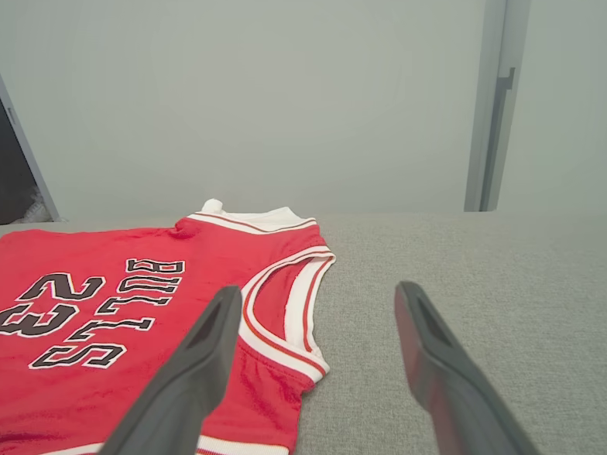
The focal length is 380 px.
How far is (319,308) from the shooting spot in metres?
0.303

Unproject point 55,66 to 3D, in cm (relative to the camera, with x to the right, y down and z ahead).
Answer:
(-49.0, -31.9, 75.1)

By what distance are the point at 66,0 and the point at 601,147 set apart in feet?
3.335

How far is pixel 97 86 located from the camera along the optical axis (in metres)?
0.758

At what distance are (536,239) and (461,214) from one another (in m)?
0.092

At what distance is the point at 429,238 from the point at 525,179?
448mm

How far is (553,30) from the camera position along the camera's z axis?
2.012 ft

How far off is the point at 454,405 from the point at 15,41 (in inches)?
38.41

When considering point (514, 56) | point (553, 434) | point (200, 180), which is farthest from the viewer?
point (200, 180)

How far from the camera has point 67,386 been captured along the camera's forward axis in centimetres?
24.8

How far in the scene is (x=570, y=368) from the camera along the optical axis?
0.767 feet

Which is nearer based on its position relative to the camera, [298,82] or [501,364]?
[501,364]

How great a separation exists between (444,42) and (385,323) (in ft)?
1.845

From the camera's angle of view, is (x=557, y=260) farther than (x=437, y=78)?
No

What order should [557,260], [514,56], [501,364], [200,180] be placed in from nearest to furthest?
[501,364] → [557,260] → [514,56] → [200,180]

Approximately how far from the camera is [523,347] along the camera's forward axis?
0.254 meters

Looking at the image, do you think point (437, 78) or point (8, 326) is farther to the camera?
point (437, 78)

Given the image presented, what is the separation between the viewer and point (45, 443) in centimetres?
21.3

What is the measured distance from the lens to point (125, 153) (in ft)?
2.681

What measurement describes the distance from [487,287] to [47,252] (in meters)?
0.460

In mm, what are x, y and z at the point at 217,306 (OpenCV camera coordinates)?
(-21, 19, 94)

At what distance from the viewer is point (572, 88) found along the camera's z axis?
0.645m

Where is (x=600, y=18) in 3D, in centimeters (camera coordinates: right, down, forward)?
(48.4, -34.1, 59.6)
